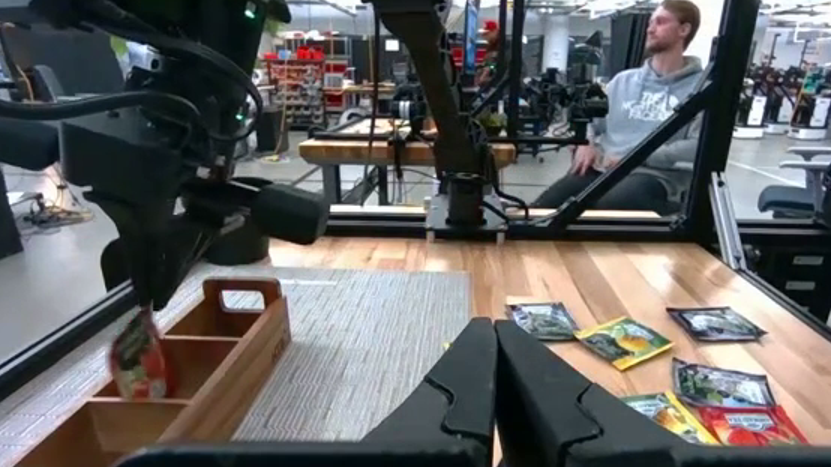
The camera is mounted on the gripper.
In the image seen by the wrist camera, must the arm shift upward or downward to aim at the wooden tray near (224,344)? down
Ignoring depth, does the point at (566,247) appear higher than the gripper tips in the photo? yes
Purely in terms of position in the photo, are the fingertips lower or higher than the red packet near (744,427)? higher
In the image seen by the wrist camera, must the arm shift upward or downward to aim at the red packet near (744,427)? down
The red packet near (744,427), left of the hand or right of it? right
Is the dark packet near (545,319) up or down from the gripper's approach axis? down
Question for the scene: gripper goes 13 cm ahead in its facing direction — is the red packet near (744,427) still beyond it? yes
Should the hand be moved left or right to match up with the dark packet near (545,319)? right
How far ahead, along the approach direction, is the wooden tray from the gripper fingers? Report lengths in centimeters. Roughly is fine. 23
